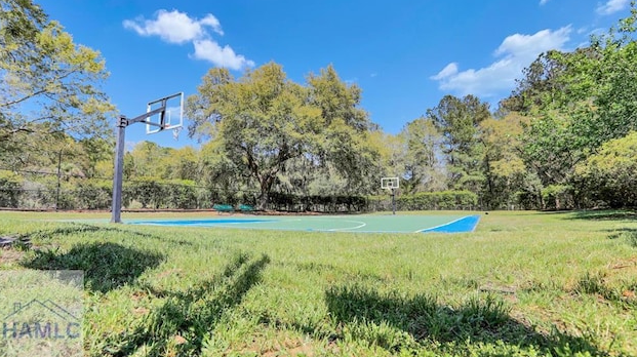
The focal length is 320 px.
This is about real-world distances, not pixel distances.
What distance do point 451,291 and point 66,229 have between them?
18.0 ft

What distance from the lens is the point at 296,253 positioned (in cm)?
437

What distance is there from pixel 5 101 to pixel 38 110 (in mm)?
1043

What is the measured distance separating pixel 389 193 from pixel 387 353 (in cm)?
3128

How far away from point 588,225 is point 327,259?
9.36 metres

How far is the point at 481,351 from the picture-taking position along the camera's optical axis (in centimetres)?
172

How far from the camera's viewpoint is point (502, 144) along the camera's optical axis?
2729cm

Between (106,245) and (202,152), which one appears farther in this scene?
(202,152)

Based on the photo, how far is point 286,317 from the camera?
219 cm

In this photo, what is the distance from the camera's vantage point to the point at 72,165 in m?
19.7

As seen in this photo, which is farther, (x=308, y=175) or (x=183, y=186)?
(x=308, y=175)

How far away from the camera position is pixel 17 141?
11371 millimetres

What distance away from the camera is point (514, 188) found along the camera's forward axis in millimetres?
27034

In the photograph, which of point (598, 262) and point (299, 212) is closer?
point (598, 262)

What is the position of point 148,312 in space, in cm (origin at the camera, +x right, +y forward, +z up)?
(-117, 217, -92)

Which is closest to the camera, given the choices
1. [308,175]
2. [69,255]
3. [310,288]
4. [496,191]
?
[310,288]

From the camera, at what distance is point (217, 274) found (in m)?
3.13

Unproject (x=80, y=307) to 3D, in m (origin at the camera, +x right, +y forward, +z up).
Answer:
(-1.63, 2.17, -0.88)

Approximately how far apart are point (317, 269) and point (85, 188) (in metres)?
18.6

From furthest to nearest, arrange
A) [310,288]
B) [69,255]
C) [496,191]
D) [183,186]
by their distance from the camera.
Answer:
[496,191], [183,186], [69,255], [310,288]

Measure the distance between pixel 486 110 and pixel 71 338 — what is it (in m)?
42.6

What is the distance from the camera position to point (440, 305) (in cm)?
241

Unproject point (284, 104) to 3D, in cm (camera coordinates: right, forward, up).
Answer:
(-229, 2142, 504)
